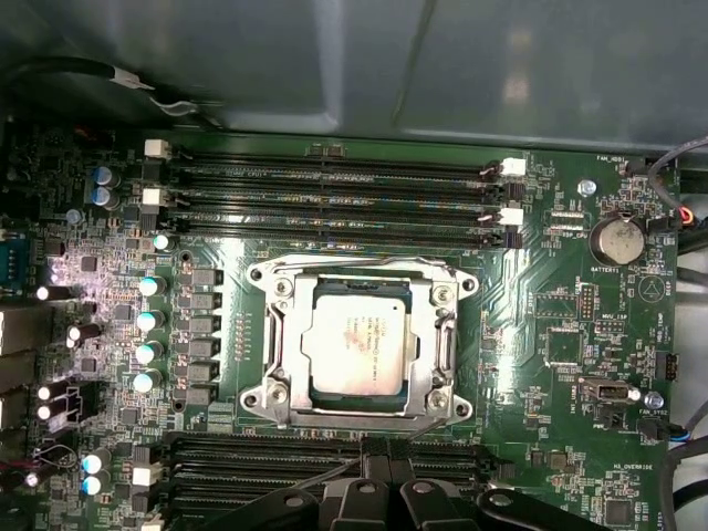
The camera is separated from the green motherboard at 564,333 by 0.197 m.
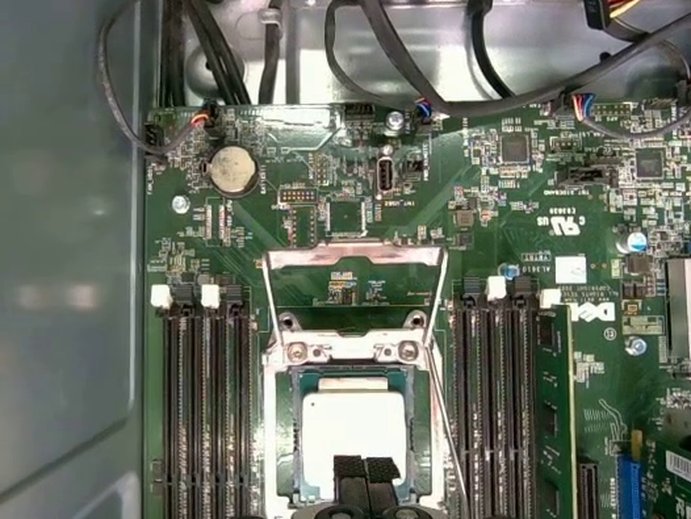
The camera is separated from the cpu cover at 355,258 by 0.226 m.
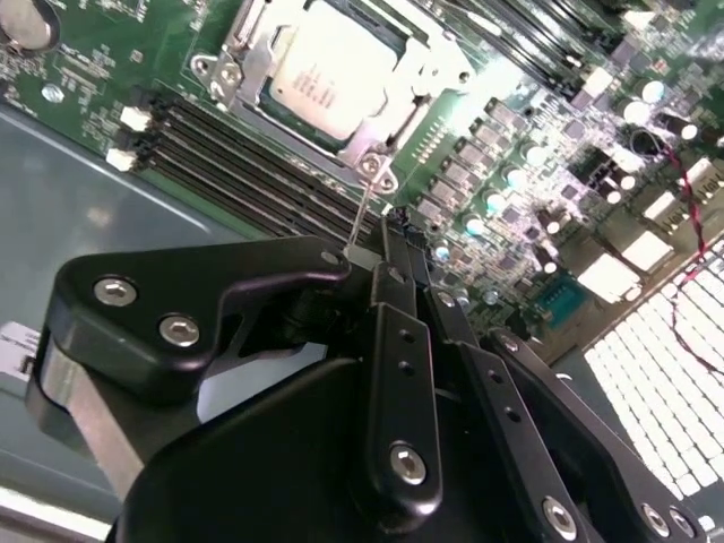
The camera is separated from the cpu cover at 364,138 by 0.193 m.
